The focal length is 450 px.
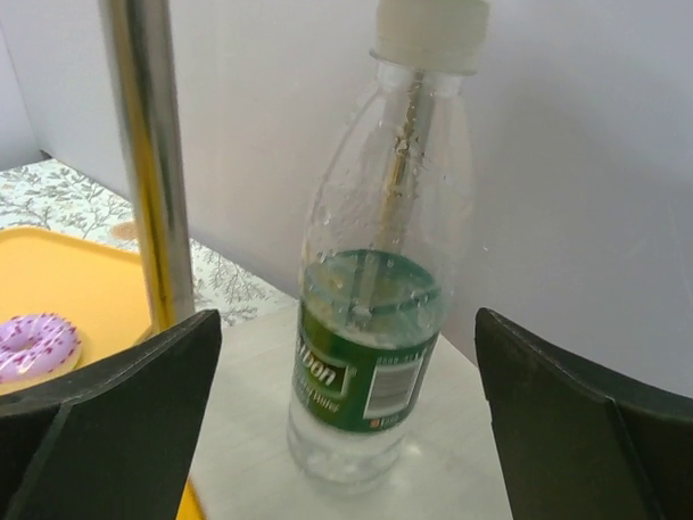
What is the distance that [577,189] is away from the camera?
296 millimetres

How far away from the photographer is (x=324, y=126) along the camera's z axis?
1.236 ft

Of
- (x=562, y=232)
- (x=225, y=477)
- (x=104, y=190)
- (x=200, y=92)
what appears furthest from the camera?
(x=104, y=190)

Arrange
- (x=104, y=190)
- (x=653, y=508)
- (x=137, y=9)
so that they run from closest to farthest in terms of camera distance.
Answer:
1. (x=653, y=508)
2. (x=137, y=9)
3. (x=104, y=190)

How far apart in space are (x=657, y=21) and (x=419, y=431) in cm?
26.7

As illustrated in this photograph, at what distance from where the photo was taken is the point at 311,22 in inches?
13.65

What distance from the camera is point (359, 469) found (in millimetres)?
229

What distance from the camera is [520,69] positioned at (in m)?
0.286

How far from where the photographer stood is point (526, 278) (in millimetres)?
339

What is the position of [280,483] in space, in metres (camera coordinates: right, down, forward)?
(-0.035, 0.118, 0.235)

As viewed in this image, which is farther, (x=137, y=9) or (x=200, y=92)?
(x=200, y=92)

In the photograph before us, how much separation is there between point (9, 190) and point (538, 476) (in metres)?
0.667

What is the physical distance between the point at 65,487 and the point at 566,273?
0.325 m

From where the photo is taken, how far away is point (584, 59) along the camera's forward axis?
264mm

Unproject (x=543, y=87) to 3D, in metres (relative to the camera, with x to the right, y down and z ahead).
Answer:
(0.126, -0.110, 0.283)

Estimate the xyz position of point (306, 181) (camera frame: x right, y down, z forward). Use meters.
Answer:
(-0.036, -0.072, 0.410)

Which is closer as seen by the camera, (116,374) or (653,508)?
(653,508)

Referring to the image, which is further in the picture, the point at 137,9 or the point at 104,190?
the point at 104,190

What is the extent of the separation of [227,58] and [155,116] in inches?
9.74

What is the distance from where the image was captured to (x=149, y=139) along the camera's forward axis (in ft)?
0.638

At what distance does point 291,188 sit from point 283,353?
0.175m

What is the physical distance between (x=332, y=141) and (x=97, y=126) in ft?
1.161

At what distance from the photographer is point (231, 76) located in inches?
16.12
